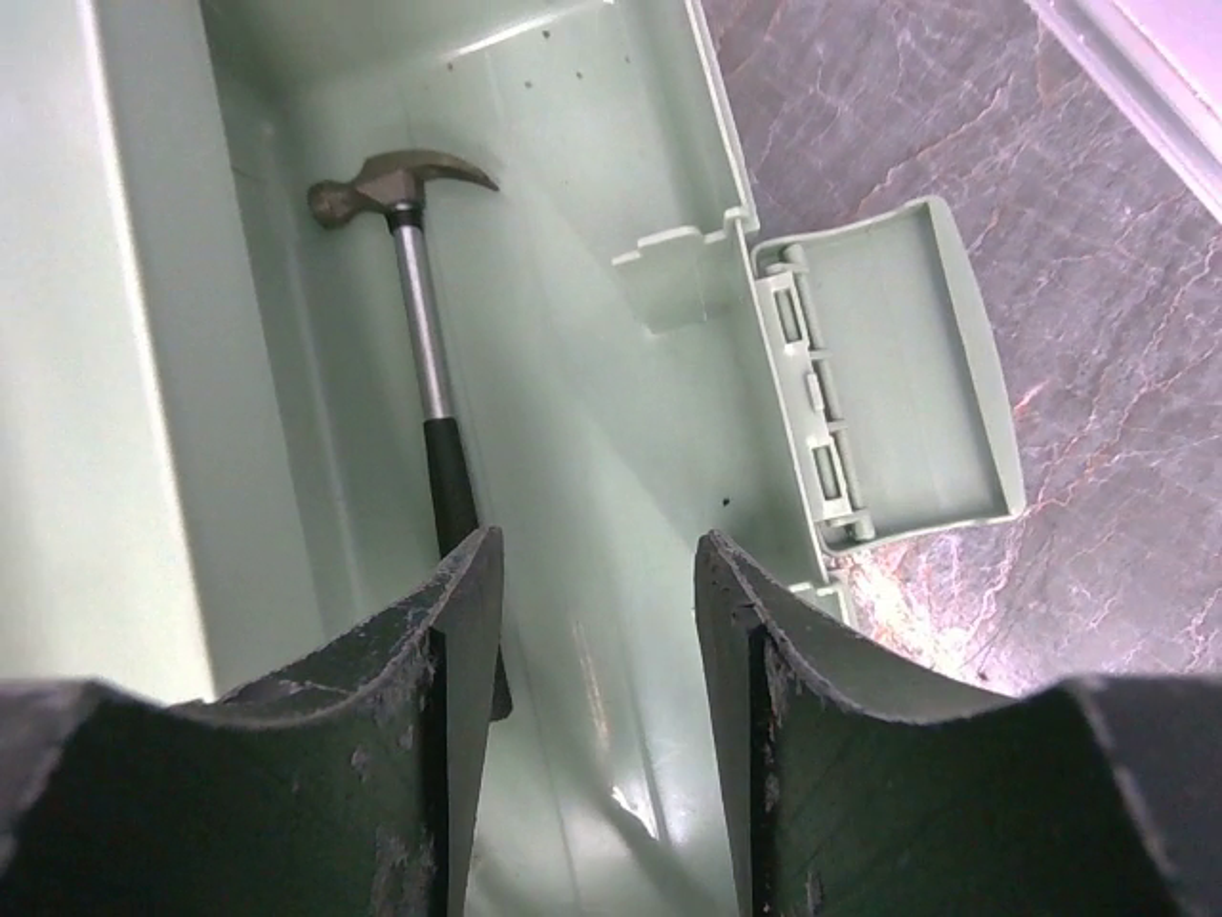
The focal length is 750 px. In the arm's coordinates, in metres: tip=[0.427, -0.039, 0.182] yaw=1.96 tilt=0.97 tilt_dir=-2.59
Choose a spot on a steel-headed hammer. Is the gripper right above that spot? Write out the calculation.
Steel-headed hammer: at (424, 325)
Going straight down, the gripper lands at: (687, 530)
Error right in the image ~ -0.112 m
Error up in the image ~ 0.090 m
Image right, in the arm's axes = (cos(yaw), sin(yaw)) = (cos(1.96), sin(1.96)) = (-0.379, 0.925)
Image up, in the arm's axes = (-sin(yaw), cos(yaw)) = (-0.925, -0.379)
Move = error right * image right + error up * image up = -0.112 * (-0.379, 0.925) + 0.090 * (-0.925, -0.379) = (-0.041, -0.138) m
New position = tip + move = (0.427, -0.039) + (-0.041, -0.138) = (0.386, -0.177) m
Length of the move = sqrt((-0.041)**2 + (-0.138)**2) = 0.144 m
Lined up (within 0.02 m)? 0.144 >= 0.02, so no
